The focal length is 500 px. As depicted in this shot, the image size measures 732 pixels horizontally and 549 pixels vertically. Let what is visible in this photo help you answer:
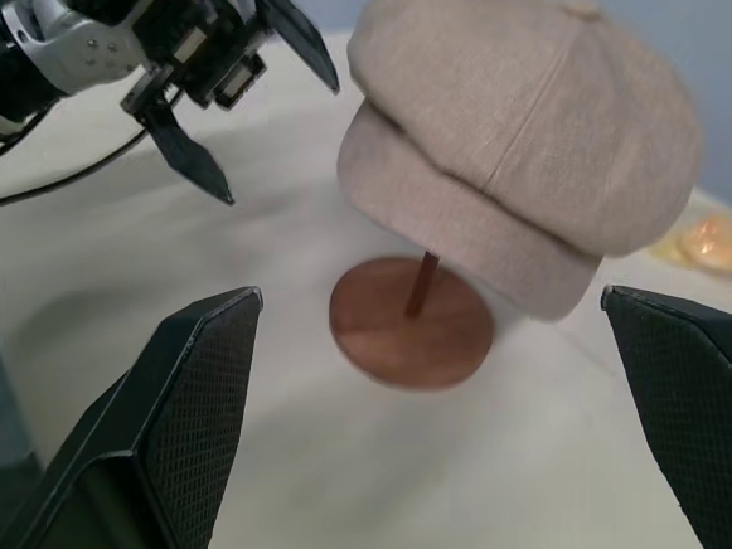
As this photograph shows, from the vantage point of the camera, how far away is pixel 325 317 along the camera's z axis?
16.08 inches

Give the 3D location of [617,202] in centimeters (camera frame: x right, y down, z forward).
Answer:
(10.7, -3.1, 21.1)

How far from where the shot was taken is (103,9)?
9.35 inches

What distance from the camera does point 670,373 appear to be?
81 mm

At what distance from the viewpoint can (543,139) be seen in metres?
0.20

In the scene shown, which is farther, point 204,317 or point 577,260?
point 577,260

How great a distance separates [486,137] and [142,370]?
6.73 inches

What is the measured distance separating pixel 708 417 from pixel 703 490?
0.037ft

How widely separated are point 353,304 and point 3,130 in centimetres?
26.1

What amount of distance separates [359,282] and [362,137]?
0.638 ft

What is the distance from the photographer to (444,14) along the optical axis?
219 mm

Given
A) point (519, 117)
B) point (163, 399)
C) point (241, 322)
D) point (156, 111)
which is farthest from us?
point (156, 111)

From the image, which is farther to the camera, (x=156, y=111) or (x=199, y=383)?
(x=156, y=111)

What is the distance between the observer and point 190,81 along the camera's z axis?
275 mm

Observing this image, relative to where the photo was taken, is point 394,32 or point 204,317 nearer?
point 204,317

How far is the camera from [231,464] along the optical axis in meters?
0.08

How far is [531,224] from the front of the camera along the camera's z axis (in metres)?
0.22

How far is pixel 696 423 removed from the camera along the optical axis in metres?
0.07

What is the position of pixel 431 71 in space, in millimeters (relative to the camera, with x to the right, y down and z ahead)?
(28, -88, 213)

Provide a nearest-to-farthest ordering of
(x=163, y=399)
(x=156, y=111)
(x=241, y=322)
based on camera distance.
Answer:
(x=163, y=399) → (x=241, y=322) → (x=156, y=111)

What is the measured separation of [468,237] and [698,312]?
0.14 m

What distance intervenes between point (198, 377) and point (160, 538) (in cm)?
2.1

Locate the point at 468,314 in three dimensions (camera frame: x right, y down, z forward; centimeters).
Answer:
(8.6, 3.3, 41.9)
